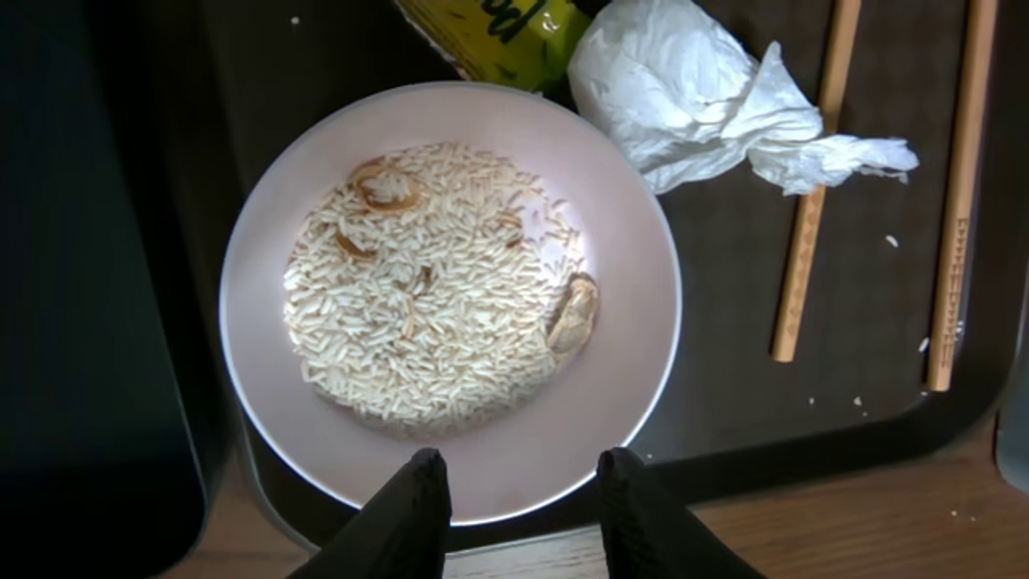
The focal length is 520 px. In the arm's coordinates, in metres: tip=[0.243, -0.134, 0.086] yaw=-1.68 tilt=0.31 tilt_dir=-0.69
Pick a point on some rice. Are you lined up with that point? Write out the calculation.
Rice: at (420, 319)
Going straight down, the gripper lands at: (473, 345)
Gap right in the picture ≈ -0.017 m
Gap up in the picture ≈ 0.010 m
Picture right, in the arm's axes = (cos(yaw), sin(yaw)) = (cos(-1.68), sin(-1.68)) = (-0.109, -0.994)
Picture up, in the arm's axes = (-sin(yaw), cos(yaw)) = (0.994, -0.109)
Move = gap right * picture right + gap up * picture up = -0.017 * (-0.109, -0.994) + 0.010 * (0.994, -0.109) = (0.012, 0.016) m
New position = tip + move = (0.243, -0.134) + (0.012, 0.016) = (0.255, -0.118) m
Length of the move = sqrt(0.012^2 + 0.016^2) = 0.02000 m
Lined up (within 0.02 m)? 0.02000 >= 0.02, so no
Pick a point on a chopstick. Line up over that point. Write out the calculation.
Chopstick: at (783, 348)
Going straight down, the gripper lands at: (473, 345)
Gap right in the picture ≈ 0.119 m
Gap up in the picture ≈ -0.007 m
Picture right, in the arm's axes = (cos(yaw), sin(yaw)) = (cos(-1.68), sin(-1.68)) = (-0.109, -0.994)
Picture up, in the arm's axes = (-sin(yaw), cos(yaw)) = (0.994, -0.109)
Move = gap right * picture right + gap up * picture up = 0.119 * (-0.109, -0.994) + (-0.007) * (0.994, -0.109) = (-0.020, -0.118) m
New position = tip + move = (0.243, -0.134) + (-0.020, -0.118) = (0.223, -0.252) m
Length of the move = sqrt((-0.020)^2 + (-0.118)^2) = 0.120 m
Lined up before moving (within 0.02 m)? 0.120 >= 0.02, so no
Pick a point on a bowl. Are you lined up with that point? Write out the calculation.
Bowl: at (523, 459)
Going straight down, the gripper lands at: (473, 345)
Gap right in the picture ≈ 0.015 m
Gap up in the picture ≈ -0.035 m
Picture right, in the arm's axes = (cos(yaw), sin(yaw)) = (cos(-1.68), sin(-1.68)) = (-0.109, -0.994)
Picture up, in the arm's axes = (-sin(yaw), cos(yaw)) = (0.994, -0.109)
Move = gap right * picture right + gap up * picture up = 0.015 * (-0.109, -0.994) + (-0.035) * (0.994, -0.109) = (-0.036, -0.011) m
New position = tip + move = (0.243, -0.134) + (-0.036, -0.011) = (0.207, -0.145) m
Length of the move = sqrt((-0.036)^2 + (-0.011)^2) = 0.038 m
Lined up (within 0.02 m)? 0.038 >= 0.02, so no
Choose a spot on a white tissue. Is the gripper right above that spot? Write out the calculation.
White tissue: at (695, 110)
Going straight down, the gripper lands at: (473, 345)
Gap right in the picture ≈ 0.066 m
Gap up in the picture ≈ 0.076 m
Picture right, in the arm's axes = (cos(yaw), sin(yaw)) = (cos(-1.68), sin(-1.68)) = (-0.109, -0.994)
Picture up, in the arm's axes = (-sin(yaw), cos(yaw)) = (0.994, -0.109)
Move = gap right * picture right + gap up * picture up = 0.066 * (-0.109, -0.994) + 0.076 * (0.994, -0.109) = (0.068, -0.074) m
New position = tip + move = (0.243, -0.134) + (0.068, -0.074) = (0.311, -0.208) m
Length of the move = sqrt(0.068^2 + (-0.074)^2) = 0.100 m
Lined up (within 0.02 m)? 0.100 >= 0.02, so no
